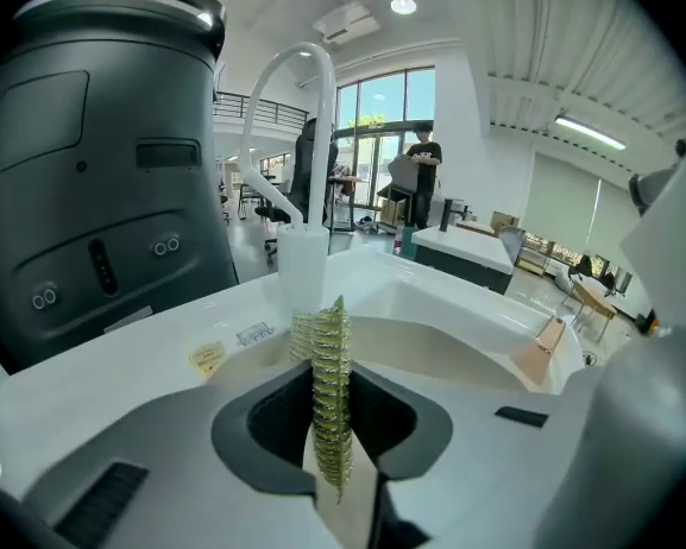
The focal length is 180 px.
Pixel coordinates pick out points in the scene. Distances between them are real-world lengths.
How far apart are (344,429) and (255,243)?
2.11 m

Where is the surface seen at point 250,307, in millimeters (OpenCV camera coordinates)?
(-108, 39, 192)

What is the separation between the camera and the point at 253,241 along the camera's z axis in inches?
75.14

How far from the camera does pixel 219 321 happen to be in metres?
0.16

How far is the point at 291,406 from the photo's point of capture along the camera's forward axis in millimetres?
78

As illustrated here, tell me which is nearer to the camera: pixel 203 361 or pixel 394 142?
pixel 203 361

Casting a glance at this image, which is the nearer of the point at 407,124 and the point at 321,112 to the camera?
the point at 321,112

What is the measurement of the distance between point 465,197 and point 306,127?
3779mm

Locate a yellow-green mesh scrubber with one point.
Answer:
[331, 384]

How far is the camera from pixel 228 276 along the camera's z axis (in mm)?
393

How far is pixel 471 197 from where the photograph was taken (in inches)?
127.98

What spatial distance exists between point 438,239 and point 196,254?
2.682ft

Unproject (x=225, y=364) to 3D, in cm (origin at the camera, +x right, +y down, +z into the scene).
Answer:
(-9.9, 7.7, 12.5)

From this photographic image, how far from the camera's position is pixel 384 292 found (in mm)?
292

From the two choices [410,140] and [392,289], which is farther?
[410,140]

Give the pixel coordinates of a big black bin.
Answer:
[86, 182]

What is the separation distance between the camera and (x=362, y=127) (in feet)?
14.35

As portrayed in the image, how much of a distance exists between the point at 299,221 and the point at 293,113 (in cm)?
709.4

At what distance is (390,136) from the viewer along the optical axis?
13.251ft
